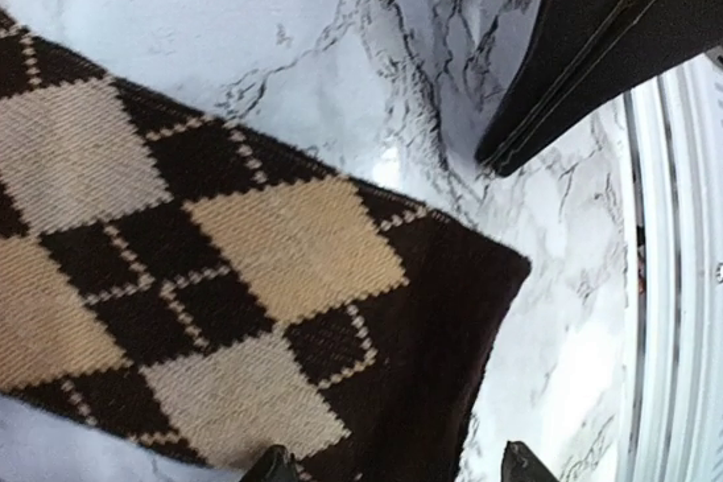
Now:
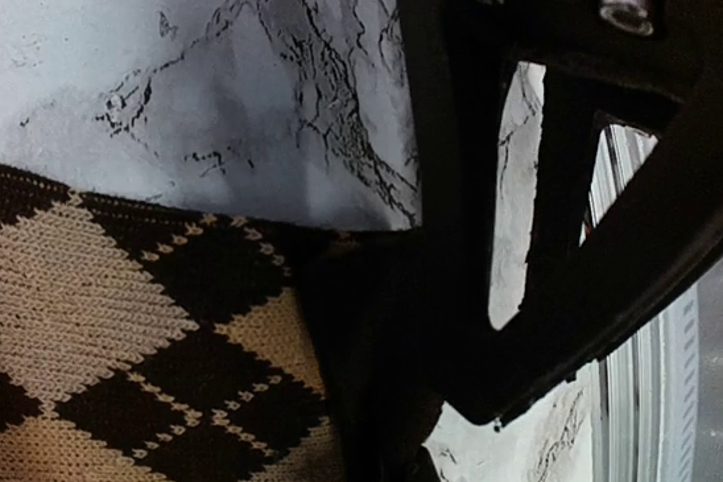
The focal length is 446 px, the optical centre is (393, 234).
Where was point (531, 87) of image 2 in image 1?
[600, 124]
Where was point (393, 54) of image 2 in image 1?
[476, 82]
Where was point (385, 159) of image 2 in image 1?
[459, 171]
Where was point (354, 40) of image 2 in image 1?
[442, 65]
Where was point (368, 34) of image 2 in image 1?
[455, 62]
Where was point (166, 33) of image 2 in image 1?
[282, 42]
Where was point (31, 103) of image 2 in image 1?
[162, 84]
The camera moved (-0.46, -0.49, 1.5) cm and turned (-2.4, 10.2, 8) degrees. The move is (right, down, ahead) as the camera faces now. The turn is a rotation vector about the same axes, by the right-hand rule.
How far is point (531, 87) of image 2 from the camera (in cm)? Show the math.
Match in image 1: (600, 124)
Lens distortion: too large to triangulate
Depth ~ 13.7 cm
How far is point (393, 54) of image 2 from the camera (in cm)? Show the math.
Match in image 1: (476, 82)
Lens distortion: too large to triangulate
Depth ~ 10.9 cm
